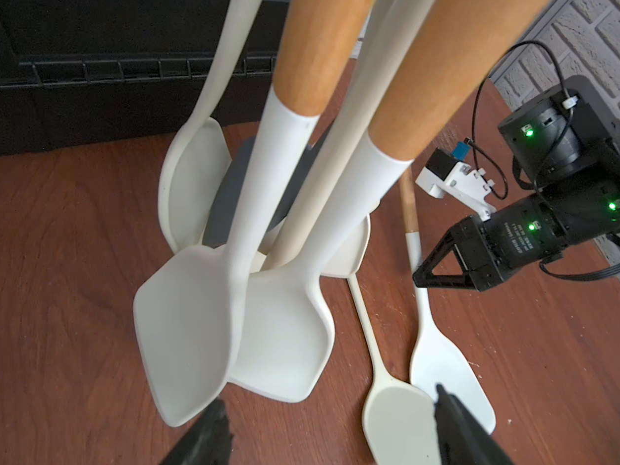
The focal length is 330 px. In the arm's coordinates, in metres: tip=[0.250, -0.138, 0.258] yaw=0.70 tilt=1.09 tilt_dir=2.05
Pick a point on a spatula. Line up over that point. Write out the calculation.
Spatula: at (190, 300)
Going straight down, the gripper lands at: (226, 438)
Error right in the picture ≈ -0.049 m
Error up in the picture ≈ 0.065 m
Picture right, in the arm's axes = (cos(yaw), sin(yaw)) = (cos(0.70), sin(0.70)) = (0.765, 0.644)
Picture up, in the arm's axes = (-sin(yaw), cos(yaw)) = (-0.644, 0.765)
Move = error right · picture right + error up · picture up = -0.049 · (0.765, 0.644) + 0.065 · (-0.644, 0.765) = (-0.079, 0.018) m
New position = tip + move = (0.250, -0.138) + (-0.079, 0.018) = (0.171, -0.120) m
Length of the move = √((-0.079)² + 0.018²) = 0.081 m
Lined up before the move (within 0.02 m)? 0.081 ≥ 0.02, so no
